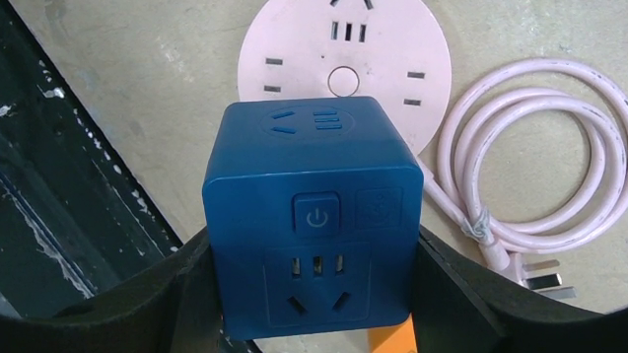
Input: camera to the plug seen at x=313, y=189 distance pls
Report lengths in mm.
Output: Roughly 109 millimetres.
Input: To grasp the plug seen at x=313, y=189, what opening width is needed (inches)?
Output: Roughly 2.2 inches.
